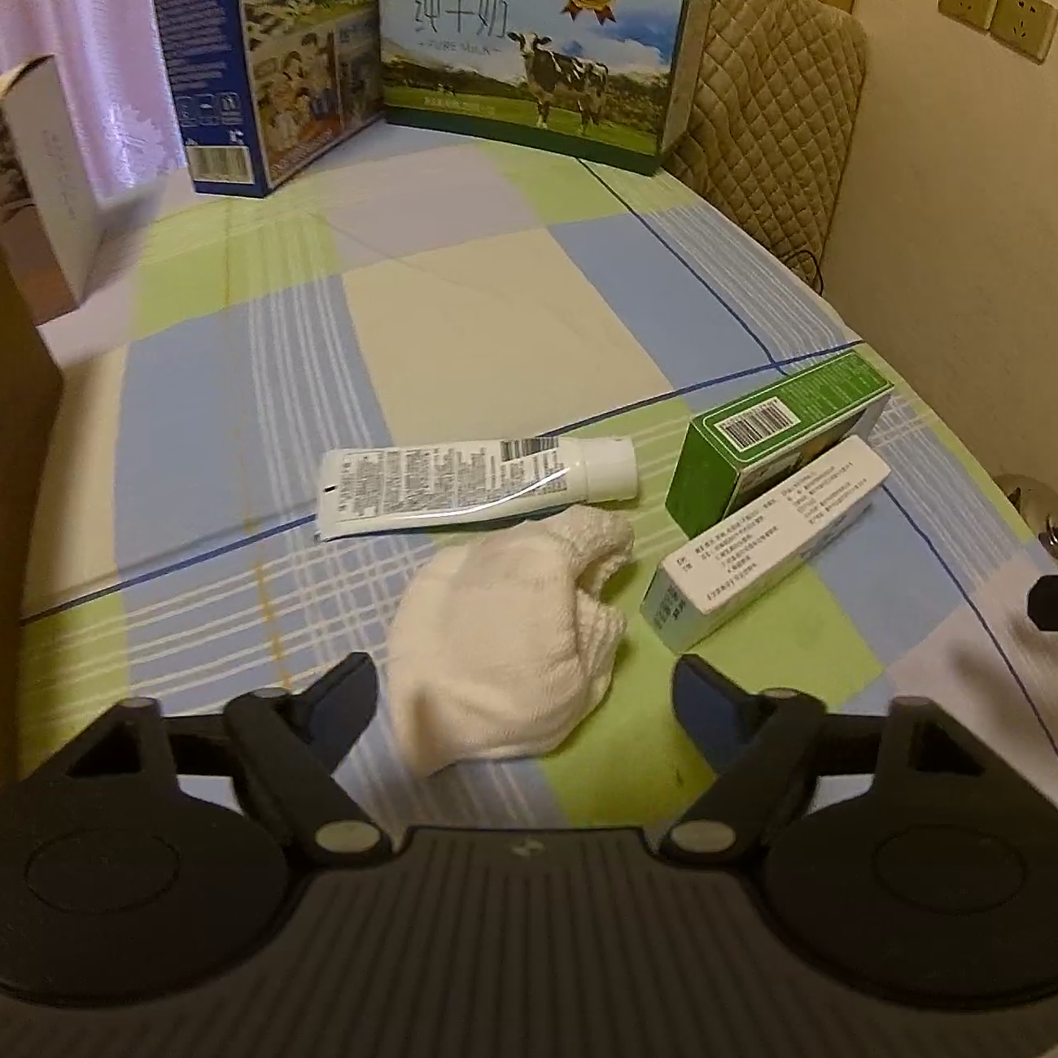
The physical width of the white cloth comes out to 0.082 m.
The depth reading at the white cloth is 0.181 m.
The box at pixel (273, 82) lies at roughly 0.348 m from the camera.
